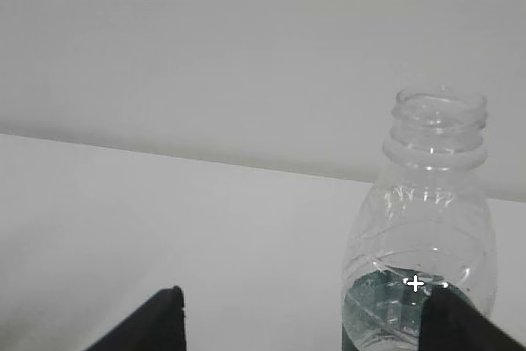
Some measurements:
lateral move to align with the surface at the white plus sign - 42 mm to the right
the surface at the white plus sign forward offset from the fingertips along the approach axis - 39 mm
